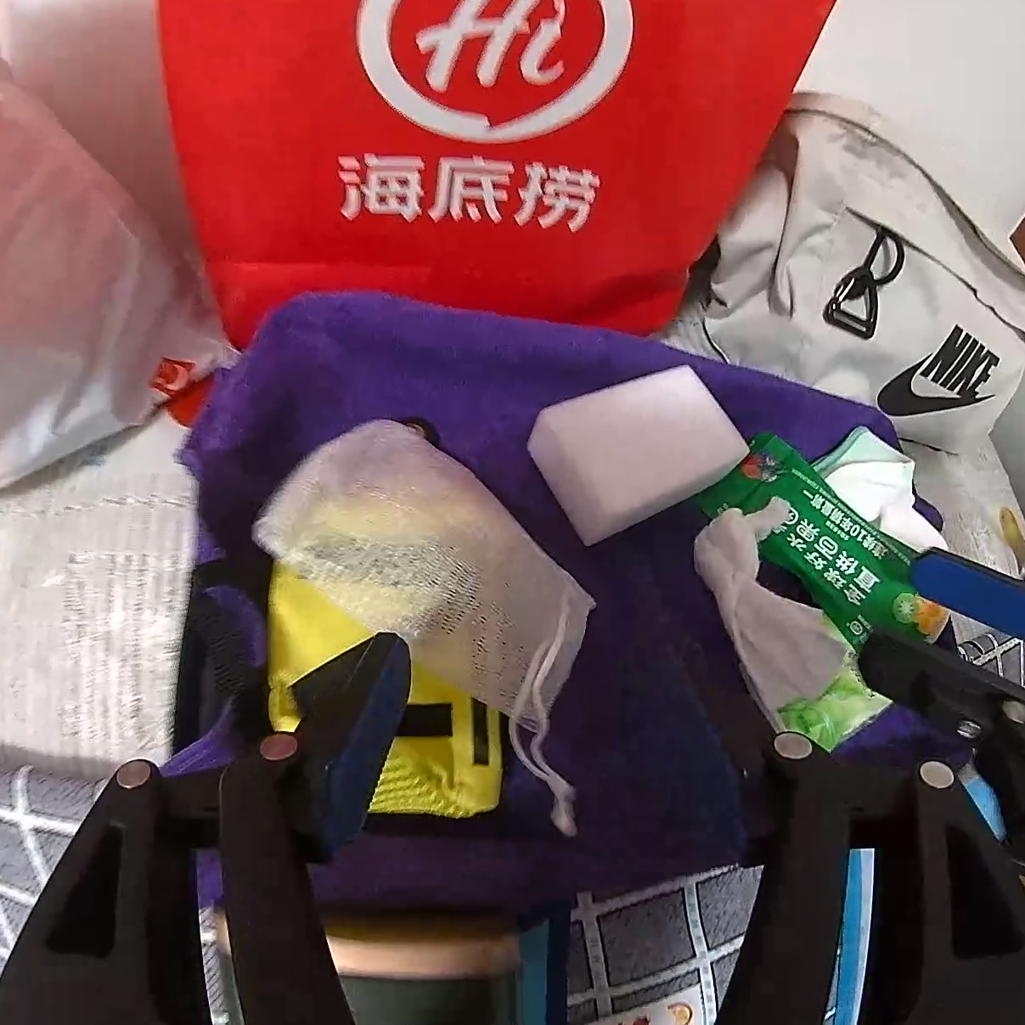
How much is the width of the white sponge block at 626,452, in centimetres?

Approximately 5.3 centimetres.

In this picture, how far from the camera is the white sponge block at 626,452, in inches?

The white sponge block at 626,452 sits about 7.7 inches away.

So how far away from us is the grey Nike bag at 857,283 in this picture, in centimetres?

22.0 centimetres from the camera.

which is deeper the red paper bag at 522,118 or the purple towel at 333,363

It's the purple towel.

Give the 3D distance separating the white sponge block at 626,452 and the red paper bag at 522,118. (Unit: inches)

My estimate is 5.1 inches.

